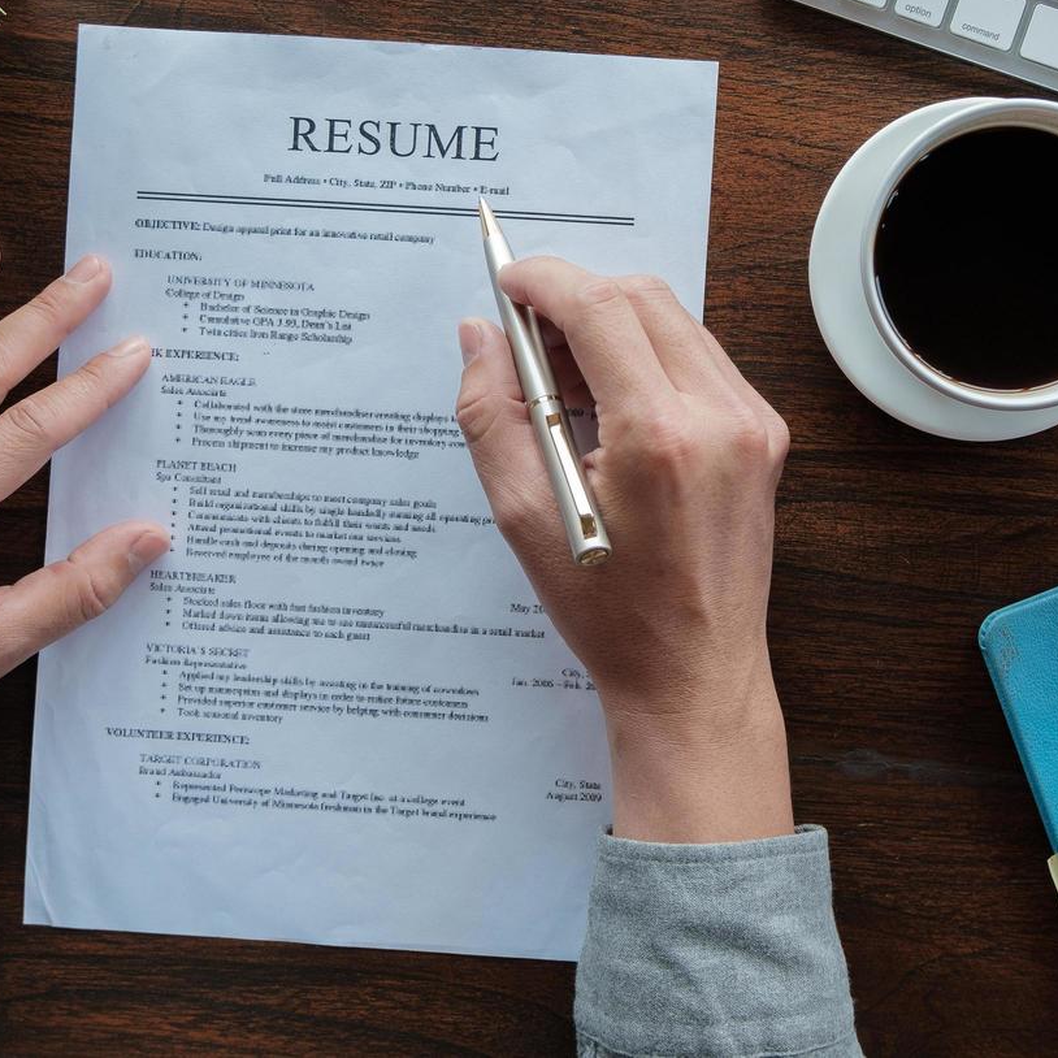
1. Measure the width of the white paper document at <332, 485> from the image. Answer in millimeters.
I'd say 194 mm.
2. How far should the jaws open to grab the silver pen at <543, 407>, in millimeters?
Roughly 11 mm.
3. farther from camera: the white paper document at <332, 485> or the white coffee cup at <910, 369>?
The white paper document is deeper.
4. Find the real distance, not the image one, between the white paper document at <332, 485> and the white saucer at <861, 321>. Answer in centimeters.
Around 18.7 cm.
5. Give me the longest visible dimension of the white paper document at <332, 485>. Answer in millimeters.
About 311 mm.
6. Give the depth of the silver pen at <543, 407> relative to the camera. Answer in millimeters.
I'd say 430 mm.
